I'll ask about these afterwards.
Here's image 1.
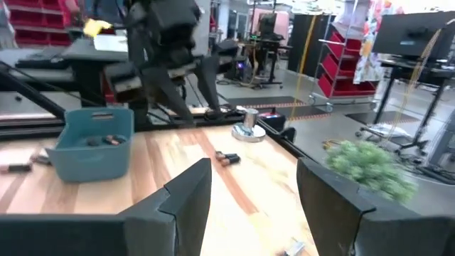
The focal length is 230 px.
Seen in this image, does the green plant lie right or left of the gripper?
right
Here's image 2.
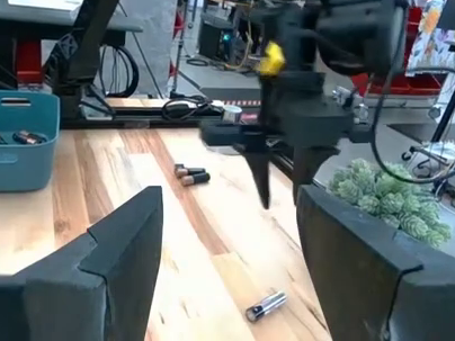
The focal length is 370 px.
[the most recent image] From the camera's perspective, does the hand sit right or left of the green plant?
left
